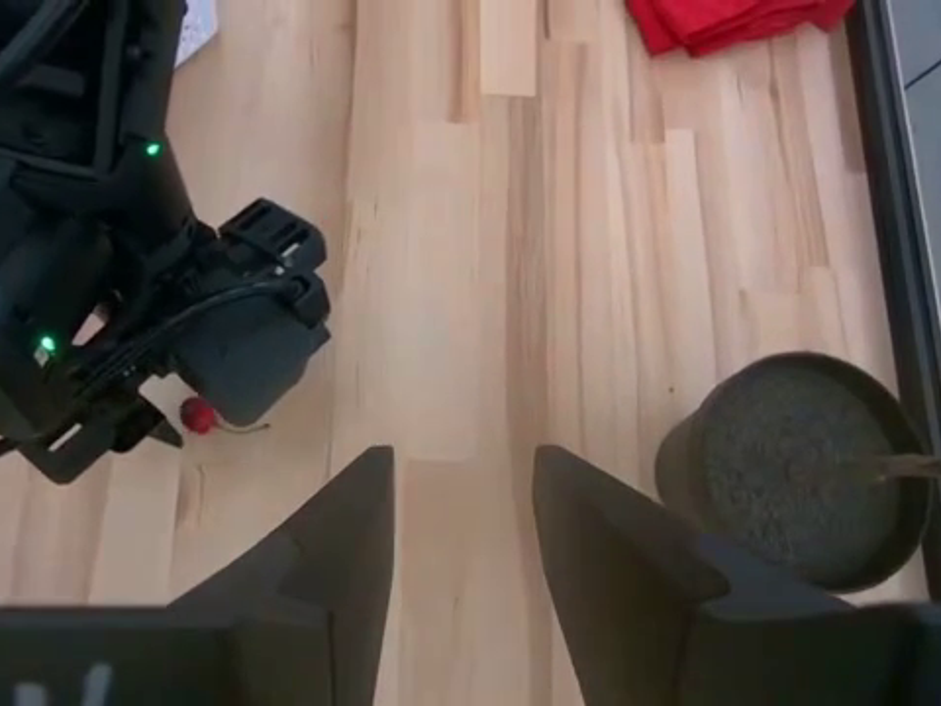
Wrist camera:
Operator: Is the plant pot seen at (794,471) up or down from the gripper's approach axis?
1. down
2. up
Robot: 1.
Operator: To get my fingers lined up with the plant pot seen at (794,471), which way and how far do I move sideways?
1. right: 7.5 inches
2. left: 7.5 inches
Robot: 1.
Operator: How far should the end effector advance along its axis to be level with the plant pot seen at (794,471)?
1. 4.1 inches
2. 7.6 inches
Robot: 2.
